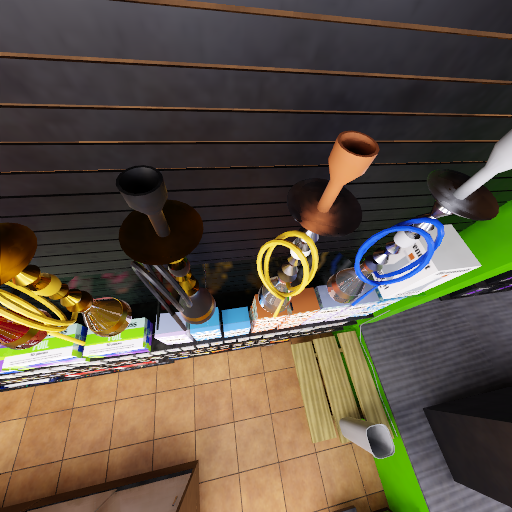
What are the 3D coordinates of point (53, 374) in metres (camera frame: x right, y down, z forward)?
(-1.388, 0.812, 1.477)

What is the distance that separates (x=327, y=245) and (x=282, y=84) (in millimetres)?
804

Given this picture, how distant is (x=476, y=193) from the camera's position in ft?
1.763

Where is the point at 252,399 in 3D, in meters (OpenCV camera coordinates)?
(-0.039, 1.614, 2.423)

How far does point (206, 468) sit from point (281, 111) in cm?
295.2

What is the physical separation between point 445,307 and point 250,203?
2.908m

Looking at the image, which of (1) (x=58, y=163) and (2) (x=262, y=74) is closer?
(2) (x=262, y=74)

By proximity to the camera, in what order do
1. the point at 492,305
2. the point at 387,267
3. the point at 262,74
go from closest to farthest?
the point at 262,74 → the point at 387,267 → the point at 492,305

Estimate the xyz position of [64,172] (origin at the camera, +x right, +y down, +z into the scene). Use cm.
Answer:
(-48.5, -21.1, 54.5)

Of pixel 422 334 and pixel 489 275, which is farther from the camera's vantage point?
pixel 422 334

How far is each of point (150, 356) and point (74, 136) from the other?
140.1 cm

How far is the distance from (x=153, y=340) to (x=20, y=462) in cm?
221.6

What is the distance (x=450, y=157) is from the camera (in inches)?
28.15

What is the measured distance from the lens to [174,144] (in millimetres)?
525

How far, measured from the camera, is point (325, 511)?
2.047m

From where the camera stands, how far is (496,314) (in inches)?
98.86

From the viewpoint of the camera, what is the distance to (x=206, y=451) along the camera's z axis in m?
2.169

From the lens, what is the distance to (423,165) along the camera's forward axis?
727 millimetres

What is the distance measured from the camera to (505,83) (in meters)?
0.534

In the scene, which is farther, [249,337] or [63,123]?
[249,337]

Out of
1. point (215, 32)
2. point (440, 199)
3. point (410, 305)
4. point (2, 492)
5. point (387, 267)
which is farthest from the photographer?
point (2, 492)

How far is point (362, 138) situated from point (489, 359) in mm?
3199

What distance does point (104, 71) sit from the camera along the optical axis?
0.388m
